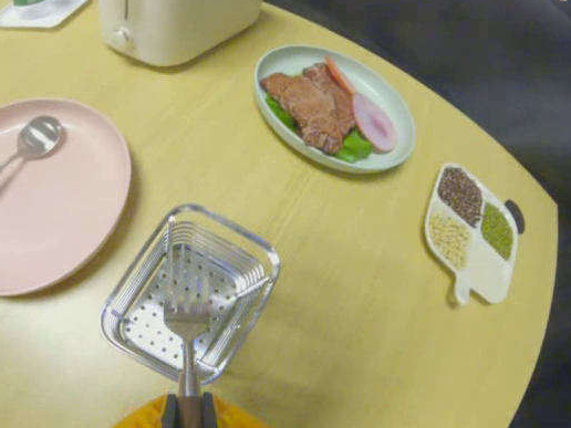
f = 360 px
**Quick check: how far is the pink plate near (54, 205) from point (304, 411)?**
31.5 cm

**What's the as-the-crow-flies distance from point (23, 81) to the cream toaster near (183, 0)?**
22.5 cm

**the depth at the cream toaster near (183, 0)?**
28.7 cm

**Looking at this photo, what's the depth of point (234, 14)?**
38.5 cm

